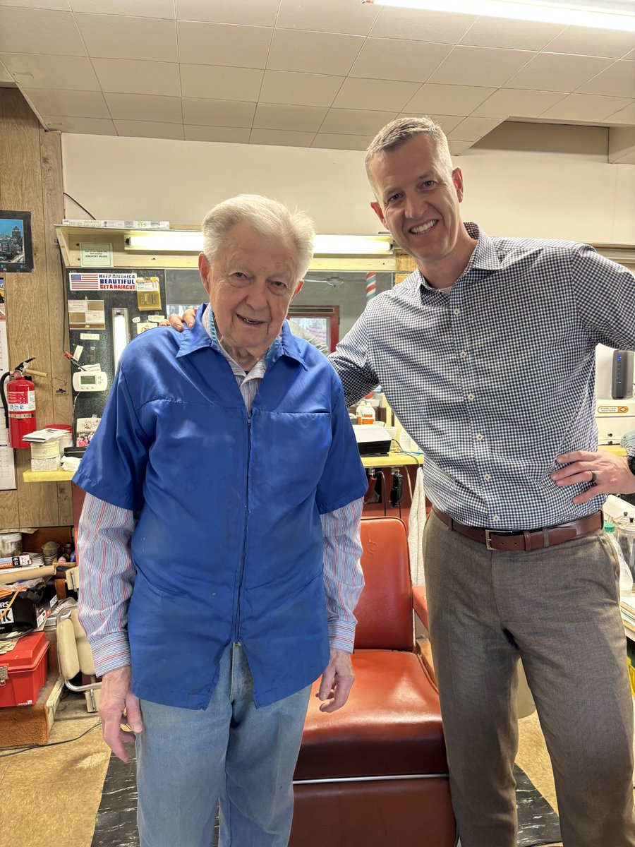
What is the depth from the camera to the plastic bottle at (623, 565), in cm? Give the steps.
Opposite edges: (611, 523), (628, 595)
Physical size across the line of sight ≈ 32.2 cm
Size in pixels = √((628 - 611)² + (595 - 523)²) = 74 px
Focal length ≈ 550 px
Depth = focal length · physical size / size in pixels = 550 · 32.2 / 74 = 239.3 cm
